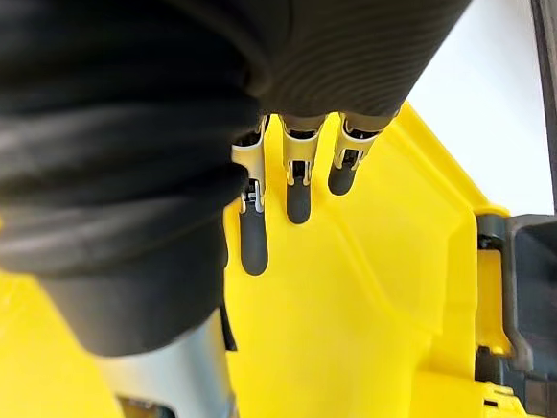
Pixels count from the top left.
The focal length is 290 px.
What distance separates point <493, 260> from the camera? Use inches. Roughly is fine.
Roughly 10 in from the viewpoint.
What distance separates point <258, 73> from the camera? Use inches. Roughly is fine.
Roughly 2 in from the viewpoint.
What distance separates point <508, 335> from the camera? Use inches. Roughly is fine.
Roughly 9 in from the viewpoint.
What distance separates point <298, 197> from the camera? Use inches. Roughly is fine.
Roughly 7 in from the viewpoint.
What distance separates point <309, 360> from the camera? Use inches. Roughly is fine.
Roughly 7 in from the viewpoint.
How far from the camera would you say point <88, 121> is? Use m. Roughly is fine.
Looks like 0.04 m.
